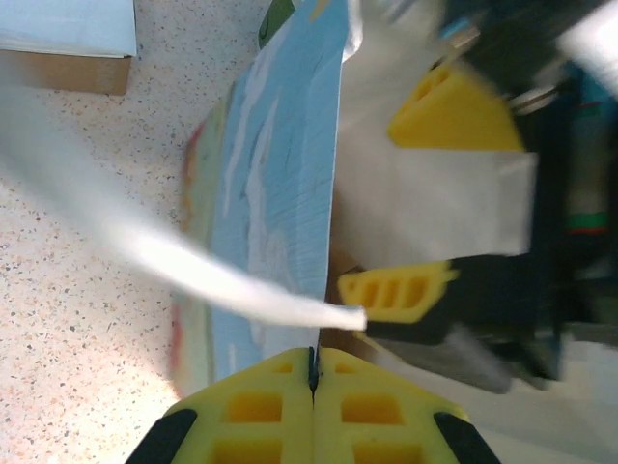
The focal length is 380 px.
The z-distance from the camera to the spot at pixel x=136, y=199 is 31.6 centimetres.
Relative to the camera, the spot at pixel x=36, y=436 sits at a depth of 26.2 centimetres.
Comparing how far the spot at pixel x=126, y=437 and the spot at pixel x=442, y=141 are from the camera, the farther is the spot at pixel x=126, y=437.
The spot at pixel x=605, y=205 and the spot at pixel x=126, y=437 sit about 33.5 centimetres from each other.
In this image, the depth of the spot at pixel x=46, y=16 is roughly 24.8 centimetres.
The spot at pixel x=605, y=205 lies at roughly 8.7 centimetres from the camera.
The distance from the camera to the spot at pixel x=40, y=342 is 27.0 centimetres.
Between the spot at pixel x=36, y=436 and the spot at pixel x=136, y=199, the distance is 18.5 centimetres.
